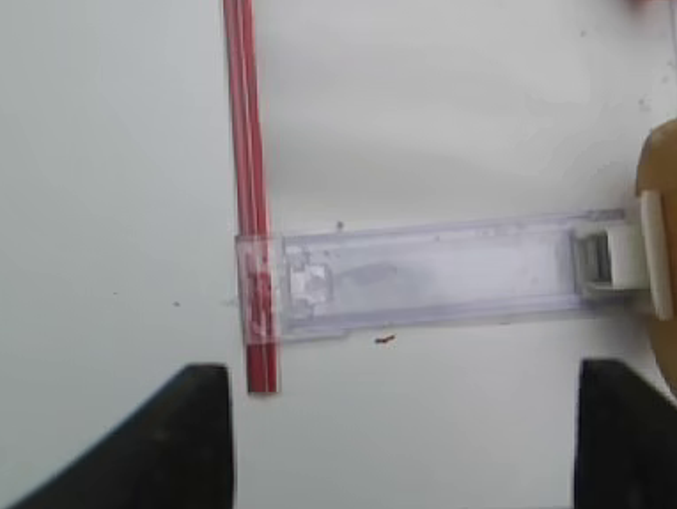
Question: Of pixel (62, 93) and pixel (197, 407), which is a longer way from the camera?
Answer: pixel (62, 93)

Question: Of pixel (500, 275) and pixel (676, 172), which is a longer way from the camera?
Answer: pixel (500, 275)

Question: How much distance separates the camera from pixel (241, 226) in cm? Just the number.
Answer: 31.5

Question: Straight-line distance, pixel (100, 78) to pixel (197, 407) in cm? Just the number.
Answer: 24.2

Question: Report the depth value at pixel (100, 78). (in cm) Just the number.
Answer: 32.0

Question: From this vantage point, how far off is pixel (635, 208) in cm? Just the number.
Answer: 30.3

